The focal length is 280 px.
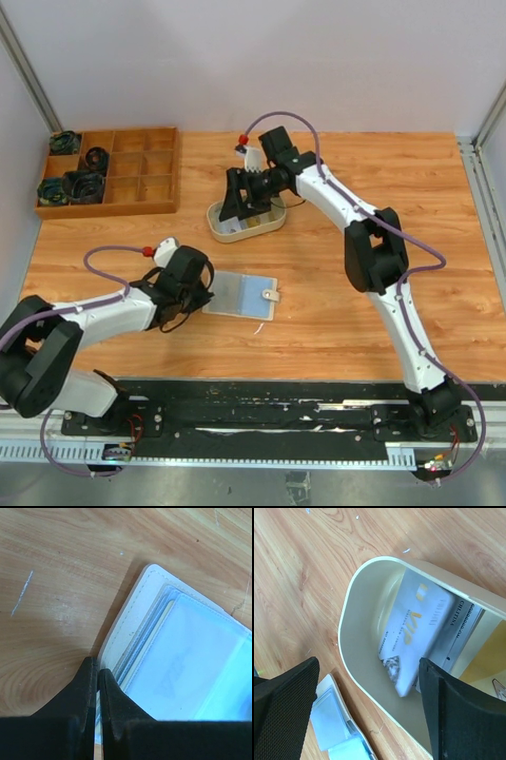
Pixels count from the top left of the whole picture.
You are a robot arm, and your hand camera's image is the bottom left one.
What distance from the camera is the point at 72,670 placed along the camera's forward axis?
0.146 metres

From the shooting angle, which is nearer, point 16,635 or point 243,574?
point 16,635

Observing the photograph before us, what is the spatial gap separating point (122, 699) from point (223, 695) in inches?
4.62

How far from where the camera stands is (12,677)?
0.132 m

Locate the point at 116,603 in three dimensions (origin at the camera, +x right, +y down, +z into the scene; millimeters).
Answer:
(-5, -16, 148)

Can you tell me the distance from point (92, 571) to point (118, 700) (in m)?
0.068

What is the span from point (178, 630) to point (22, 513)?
0.098m

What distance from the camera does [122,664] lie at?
152mm

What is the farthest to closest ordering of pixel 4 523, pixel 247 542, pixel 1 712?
pixel 247 542 → pixel 1 712 → pixel 4 523

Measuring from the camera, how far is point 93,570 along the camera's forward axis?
0.137m

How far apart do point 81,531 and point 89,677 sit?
67 millimetres

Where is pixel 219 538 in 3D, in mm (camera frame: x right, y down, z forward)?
(54, -56, 169)

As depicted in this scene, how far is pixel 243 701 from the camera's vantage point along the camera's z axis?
0.209 m

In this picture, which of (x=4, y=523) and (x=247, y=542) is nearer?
(x=4, y=523)

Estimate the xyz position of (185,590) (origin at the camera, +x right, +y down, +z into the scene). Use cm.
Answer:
(3.4, -2.5, 16.2)

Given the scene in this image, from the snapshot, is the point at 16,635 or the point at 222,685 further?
the point at 222,685

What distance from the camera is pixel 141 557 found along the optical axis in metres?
0.148

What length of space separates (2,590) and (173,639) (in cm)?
9.3

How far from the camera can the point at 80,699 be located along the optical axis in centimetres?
9.6

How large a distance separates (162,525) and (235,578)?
0.209ft

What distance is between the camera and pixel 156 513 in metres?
0.145

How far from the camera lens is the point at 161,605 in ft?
0.499

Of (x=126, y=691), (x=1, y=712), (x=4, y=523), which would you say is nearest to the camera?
(x=4, y=523)
